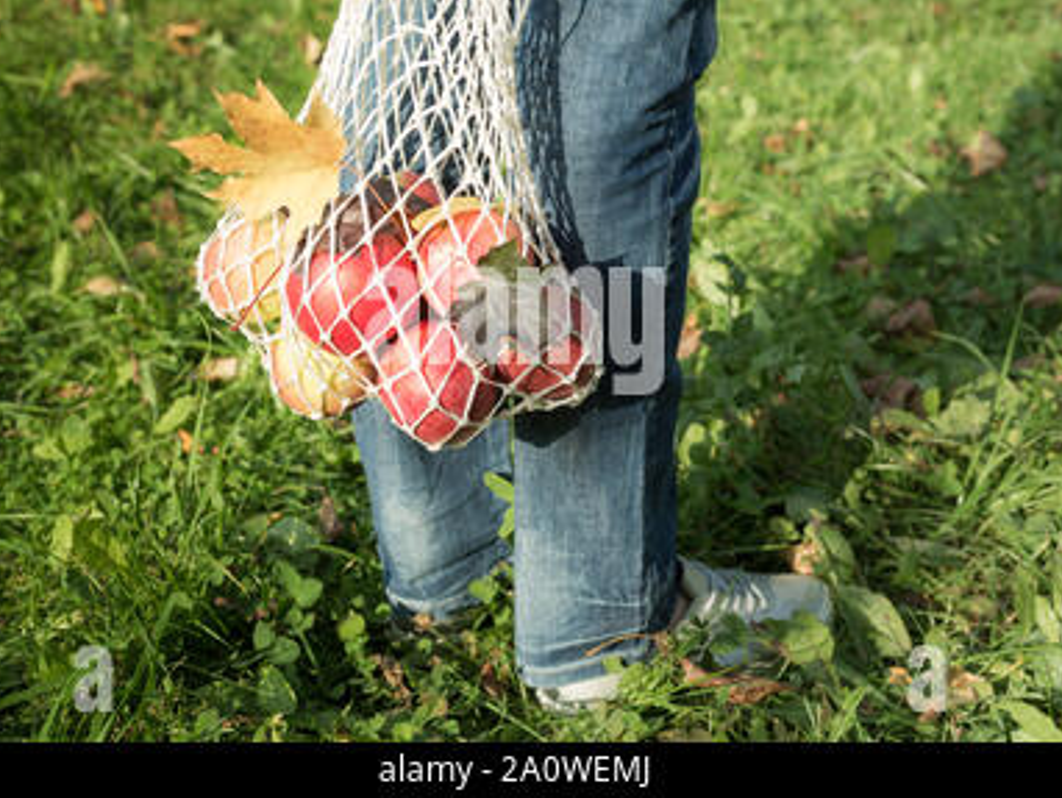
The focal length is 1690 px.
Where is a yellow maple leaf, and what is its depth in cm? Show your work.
Location: (273, 159)
Edge pixels: (176, 140), (337, 182)
Span in pixels = sqrt((337 - 176)**2 + (182 - 140)**2) = 166 px
Real span ~ 9.3 cm
Distance from the camera = focal length * real span / span in pixels = 1690 * 9.3 / 166 = 94.7 cm
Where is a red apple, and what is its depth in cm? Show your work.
Location: (354, 296)
Edge pixels: (296, 318), (415, 273)
Span in pixels = sqrt((415 - 296)**2 + (318 - 273)**2) = 127 px
Real span ~ 7.1 cm
Distance from the camera = focal length * real span / span in pixels = 1690 * 7.1 / 127 = 94.5 cm
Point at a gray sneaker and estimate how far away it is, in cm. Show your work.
Location: (710, 615)
Edge pixels: (540, 702), (810, 576)
Span in pixels = sqrt((810 - 540)**2 + (702 - 576)**2) = 298 px
Real span ~ 20.9 cm
Distance from the camera = focal length * real span / span in pixels = 1690 * 20.9 / 298 = 118.5 cm
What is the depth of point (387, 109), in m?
1.042
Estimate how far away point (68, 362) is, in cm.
146.3
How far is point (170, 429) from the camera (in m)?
1.350
